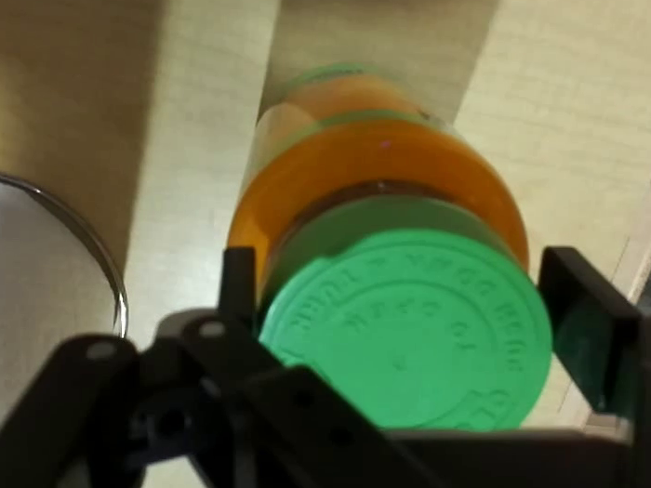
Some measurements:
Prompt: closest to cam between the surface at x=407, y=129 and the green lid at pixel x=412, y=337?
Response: the green lid at pixel x=412, y=337

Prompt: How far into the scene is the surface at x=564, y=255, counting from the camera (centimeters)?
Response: about 16.0 cm

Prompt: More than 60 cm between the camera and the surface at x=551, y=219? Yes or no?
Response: no

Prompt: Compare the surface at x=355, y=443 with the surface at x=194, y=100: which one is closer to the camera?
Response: the surface at x=355, y=443

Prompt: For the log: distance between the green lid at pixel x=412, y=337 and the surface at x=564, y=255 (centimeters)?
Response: about 4.0 cm

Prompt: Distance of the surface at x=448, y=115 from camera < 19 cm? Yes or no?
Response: no

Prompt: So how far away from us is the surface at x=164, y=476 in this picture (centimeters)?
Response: about 40.6 cm

